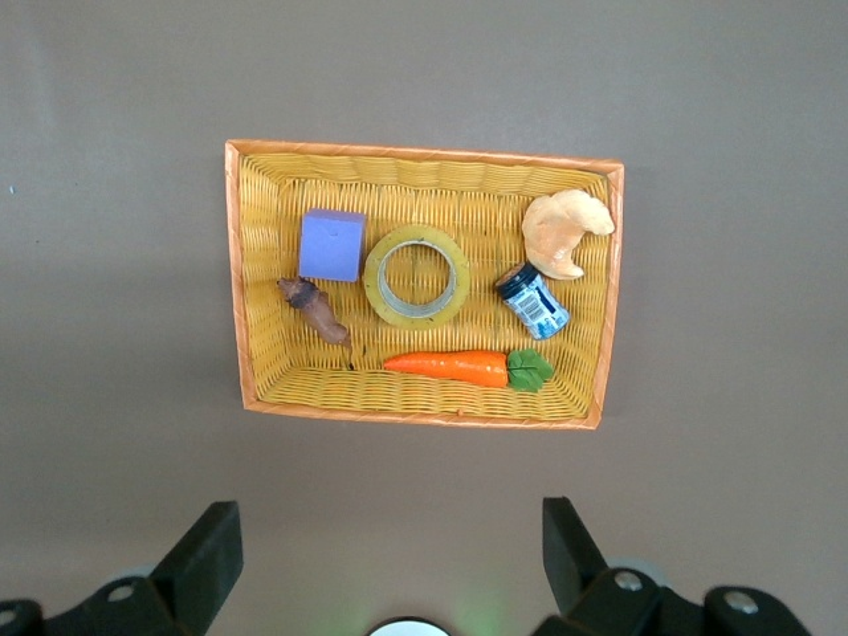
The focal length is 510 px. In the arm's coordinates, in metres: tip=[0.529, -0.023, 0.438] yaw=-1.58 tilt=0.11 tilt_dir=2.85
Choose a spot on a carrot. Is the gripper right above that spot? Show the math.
Carrot: pixel (478, 367)
Spot straight below the gripper: (425, 288)
Error right in the image ≈ 0.060 m
Error up in the image ≈ -0.085 m
Image right, in the arm's axes = (cos(yaw), sin(yaw)) = (cos(-1.58), sin(-1.58)) = (-0.009, -1.000)
Image up, in the arm's axes = (-sin(yaw), cos(yaw)) = (1.000, -0.009)
Move = error right × image right + error up × image up = 0.060 × (-0.009, -1.000) + (-0.085) × (1.000, -0.009) = (-0.086, -0.059) m
Target = tip + move = (0.529, -0.023) + (-0.086, -0.059) = (0.443, -0.082) m
Distance to move = √((-0.086)² + (-0.059)²) = 0.104 m
Lined up (within 0.02 m)? 0.104 ≥ 0.02, so no
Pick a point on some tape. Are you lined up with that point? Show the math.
Tape: pixel (399, 312)
Spot straight below the gripper: (425, 288)
Error right in the image ≈ -0.027 m
Error up in the image ≈ -0.019 m
Image right, in the arm's axes = (cos(yaw), sin(yaw)) = (cos(-1.58), sin(-1.58)) = (-0.009, -1.000)
Image up, in the arm's axes = (-sin(yaw), cos(yaw)) = (1.000, -0.009)
Move = error right × image right + error up × image up = -0.027 × (-0.009, -1.000) + (-0.019) × (1.000, -0.009) = (-0.019, 0.027) m
Target = tip + move = (0.529, -0.023) + (-0.019, 0.027) = (0.510, 0.004) m
Distance to move = √((-0.019)² + 0.027²) = 0.033 m
Lined up (within 0.02 m)? 0.033 ≥ 0.02, so no
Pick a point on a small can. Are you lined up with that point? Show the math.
Small can: pixel (522, 288)
Spot straight below the gripper: (425, 288)
Error right in the image ≈ 0.104 m
Error up in the image ≈ 0.006 m
Image right, in the arm's axes = (cos(yaw), sin(yaw)) = (cos(-1.58), sin(-1.58)) = (-0.009, -1.000)
Image up, in the arm's axes = (-sin(yaw), cos(yaw)) = (1.000, -0.009)
Move = error right × image right + error up × image up = 0.104 × (-0.009, -1.000) + 0.006 × (1.000, -0.009) = (0.005, -0.104) m
Target = tip + move = (0.529, -0.023) + (0.005, -0.104) = (0.534, -0.127) m
Distance to move = √(0.005² + (-0.104)²) = 0.104 m
Lined up (within 0.02 m)? 0.104 ≥ 0.02, so no
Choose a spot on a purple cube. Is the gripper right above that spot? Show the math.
Purple cube: pixel (331, 232)
Spot straight below the gripper: (425, 288)
Error right in the image ≈ -0.090 m
Error up in the image ≈ 0.068 m
Image right, in the arm's axes = (cos(yaw), sin(yaw)) = (cos(-1.58), sin(-1.58)) = (-0.009, -1.000)
Image up, in the arm's axes = (-sin(yaw), cos(yaw)) = (1.000, -0.009)
Move = error right × image right + error up × image up = -0.090 × (-0.009, -1.000) + 0.068 × (1.000, -0.009) = (0.069, 0.089) m
Target = tip + move = (0.529, -0.023) + (0.069, 0.089) = (0.598, 0.066) m
Distance to move = √(0.069² + 0.089²) = 0.113 m
Lined up (within 0.02 m)? 0.113 ≥ 0.02, so no
